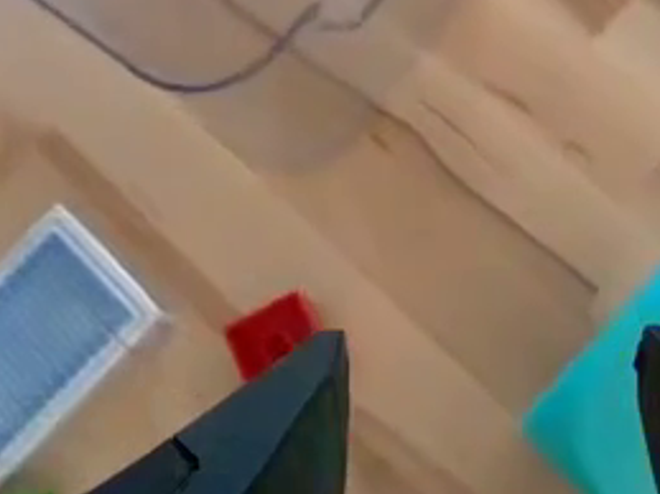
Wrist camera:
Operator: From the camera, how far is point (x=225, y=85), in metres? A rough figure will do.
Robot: around 0.36 metres
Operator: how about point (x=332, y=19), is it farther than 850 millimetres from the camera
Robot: nope
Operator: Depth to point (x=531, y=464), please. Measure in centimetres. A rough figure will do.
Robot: around 30 centimetres
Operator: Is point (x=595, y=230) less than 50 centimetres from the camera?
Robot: yep
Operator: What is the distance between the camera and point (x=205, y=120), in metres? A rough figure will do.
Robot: around 0.36 metres
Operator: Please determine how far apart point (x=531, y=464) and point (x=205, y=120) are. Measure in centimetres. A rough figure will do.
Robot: around 19 centimetres
